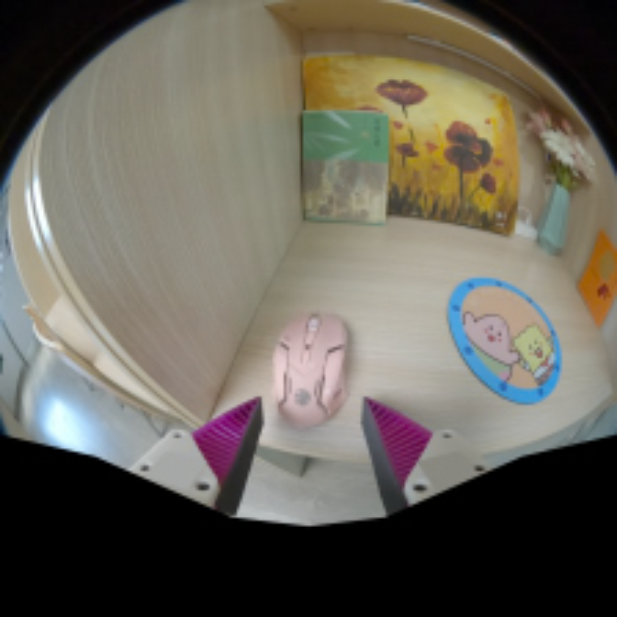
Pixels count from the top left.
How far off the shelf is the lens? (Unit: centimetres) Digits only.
21.2
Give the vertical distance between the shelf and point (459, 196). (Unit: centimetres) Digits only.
6.9
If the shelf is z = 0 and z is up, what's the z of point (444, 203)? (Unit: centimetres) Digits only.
4.7
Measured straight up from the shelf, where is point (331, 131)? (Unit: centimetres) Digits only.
18.7
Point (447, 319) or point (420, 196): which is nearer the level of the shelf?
point (447, 319)
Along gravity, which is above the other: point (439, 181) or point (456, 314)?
point (439, 181)
